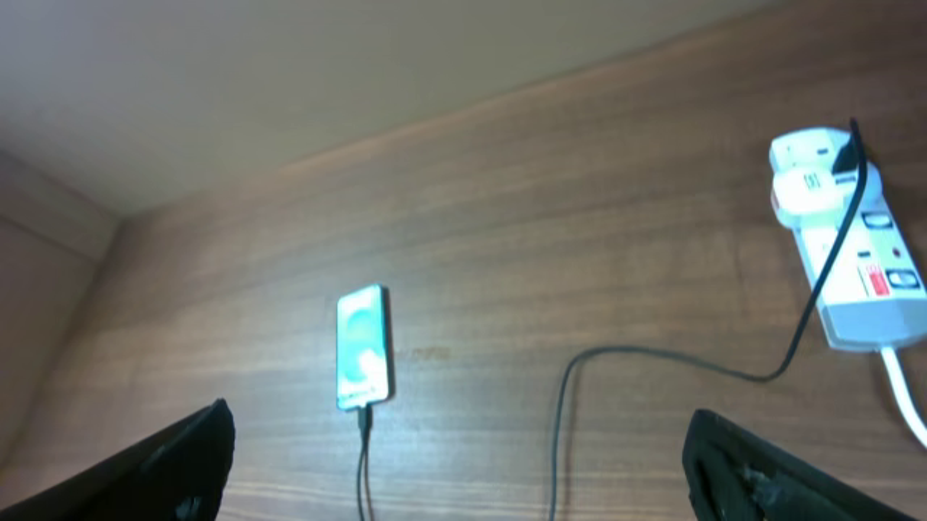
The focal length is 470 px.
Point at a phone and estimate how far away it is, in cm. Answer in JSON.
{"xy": [362, 332], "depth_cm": 57.5}
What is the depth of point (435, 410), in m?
0.492
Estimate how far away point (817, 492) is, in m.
0.062
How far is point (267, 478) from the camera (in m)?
0.537
